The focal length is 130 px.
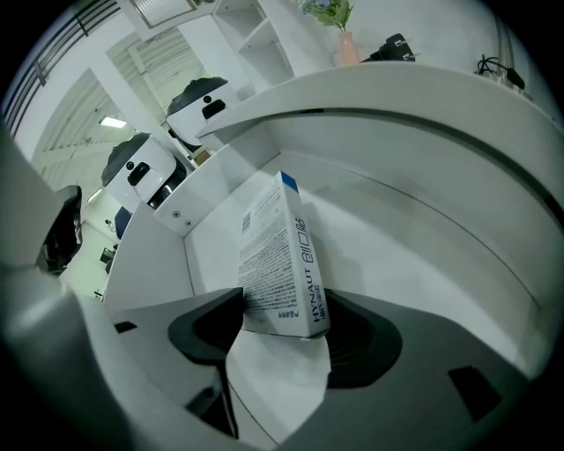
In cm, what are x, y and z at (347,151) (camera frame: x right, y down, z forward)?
(8.7, -9.7, 15.2)

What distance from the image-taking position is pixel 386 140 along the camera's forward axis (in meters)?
0.101

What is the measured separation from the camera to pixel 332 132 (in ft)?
0.478

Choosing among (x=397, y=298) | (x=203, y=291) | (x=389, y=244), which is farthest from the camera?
(x=203, y=291)

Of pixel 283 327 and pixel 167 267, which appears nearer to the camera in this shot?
pixel 283 327

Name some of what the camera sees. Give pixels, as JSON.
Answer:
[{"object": "pulled-out white drawer", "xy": [414, 263]}]

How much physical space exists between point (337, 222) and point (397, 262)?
73mm

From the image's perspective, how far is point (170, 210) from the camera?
0.682 ft

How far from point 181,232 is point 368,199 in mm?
333

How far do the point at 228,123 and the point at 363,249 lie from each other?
195 mm

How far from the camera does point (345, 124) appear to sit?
12.3 centimetres

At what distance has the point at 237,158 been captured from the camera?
0.788 ft

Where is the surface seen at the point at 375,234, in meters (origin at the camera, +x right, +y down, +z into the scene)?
(0.096, 0.010, 0.119)

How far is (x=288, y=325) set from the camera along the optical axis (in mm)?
60

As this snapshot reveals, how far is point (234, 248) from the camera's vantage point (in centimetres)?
18.0

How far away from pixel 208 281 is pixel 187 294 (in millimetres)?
36

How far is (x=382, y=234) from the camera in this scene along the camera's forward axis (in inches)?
4.56

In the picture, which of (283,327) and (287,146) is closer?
(283,327)
